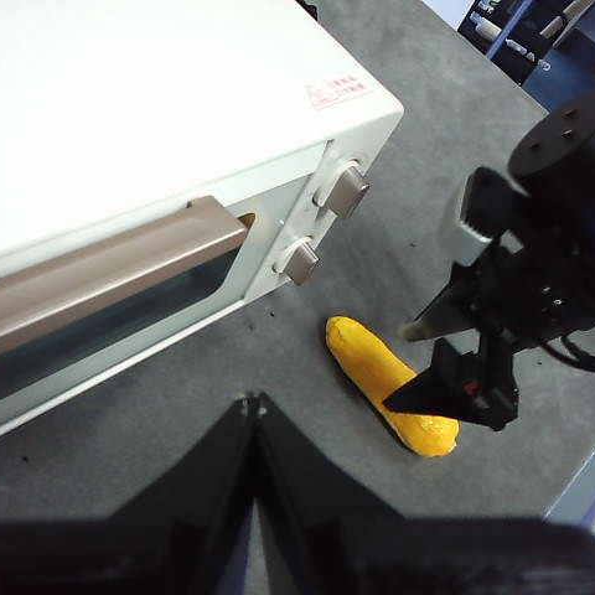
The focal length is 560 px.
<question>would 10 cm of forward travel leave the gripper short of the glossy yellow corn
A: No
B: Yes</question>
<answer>B</answer>
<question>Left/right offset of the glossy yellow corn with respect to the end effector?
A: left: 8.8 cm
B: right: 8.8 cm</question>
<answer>B</answer>
